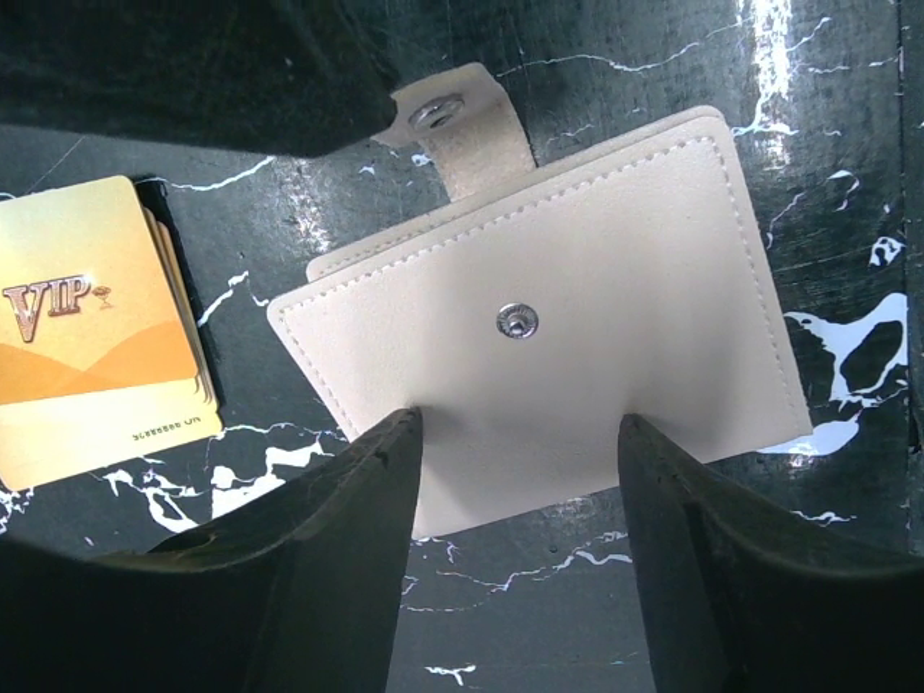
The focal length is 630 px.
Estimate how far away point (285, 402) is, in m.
0.172
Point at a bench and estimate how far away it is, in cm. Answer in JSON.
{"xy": [849, 87], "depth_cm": 12.8}
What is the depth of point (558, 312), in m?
0.134
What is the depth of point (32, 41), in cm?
5.2
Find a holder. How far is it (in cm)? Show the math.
Location: (575, 260)
Edges: (285, 346), (753, 218)
Size in the image = sqrt((753 - 285)^2 + (346 - 218)^2) = 485 px
Real size ≈ 10.6 cm
Depth = focal length * real size / size in the image = 630 * 10.6 / 485 = 13.8 cm
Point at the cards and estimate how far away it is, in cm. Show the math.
Location: (70, 332)
Edges: (19, 198), (95, 468)
Size in the image = sqrt((95 - 19)^2 + (468 - 198)^2) = 280 px
Real size ≈ 8.1 cm
Depth = focal length * real size / size in the image = 630 * 8.1 / 280 = 18.2 cm
